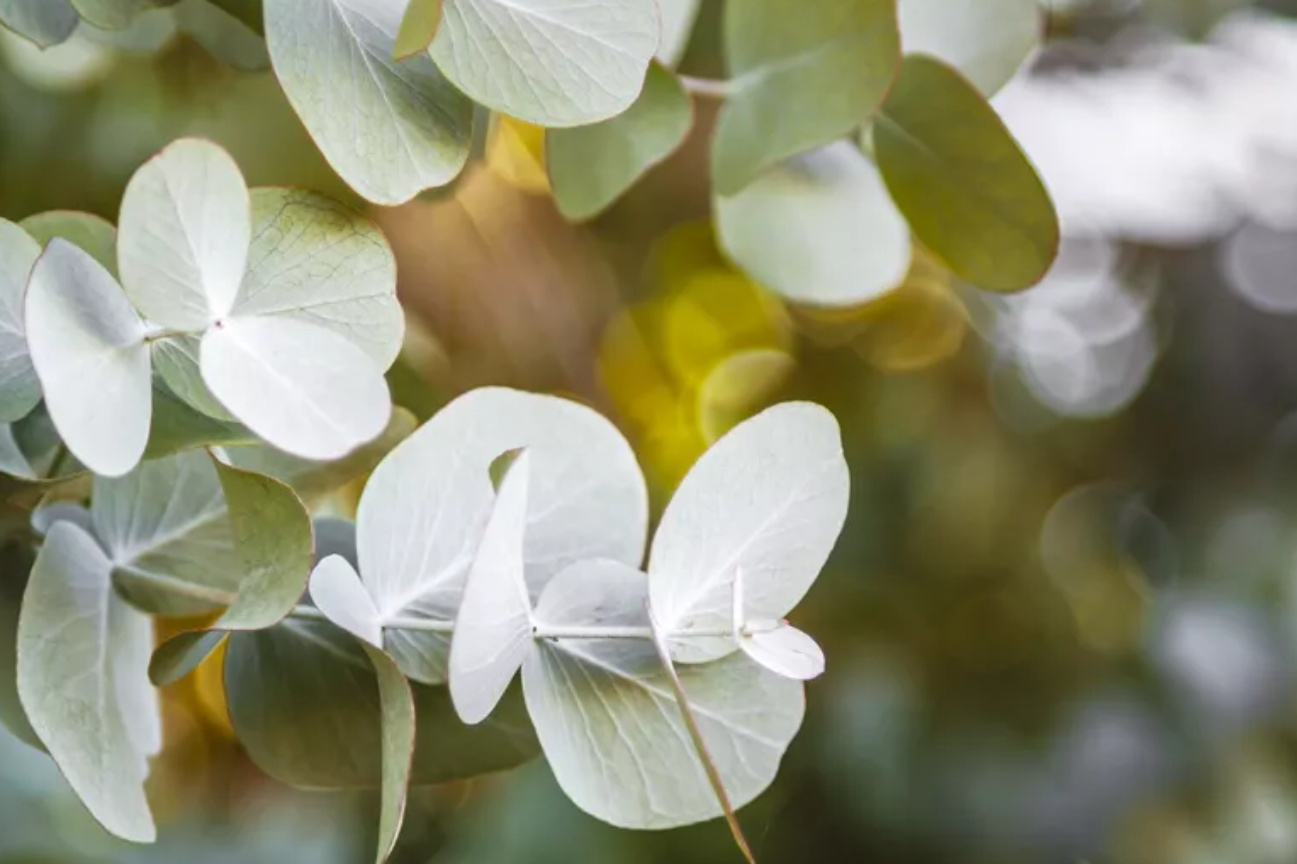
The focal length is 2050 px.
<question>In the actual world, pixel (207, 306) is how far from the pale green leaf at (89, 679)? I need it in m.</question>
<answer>roughly 0.055 m</answer>
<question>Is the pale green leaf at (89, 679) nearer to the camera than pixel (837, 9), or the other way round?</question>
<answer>the pale green leaf at (89, 679)</answer>
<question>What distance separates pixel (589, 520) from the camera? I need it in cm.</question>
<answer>roughly 28.8 cm</answer>
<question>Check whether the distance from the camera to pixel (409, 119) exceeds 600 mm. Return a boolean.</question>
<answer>false</answer>
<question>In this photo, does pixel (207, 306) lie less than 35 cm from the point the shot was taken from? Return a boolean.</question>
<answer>true</answer>
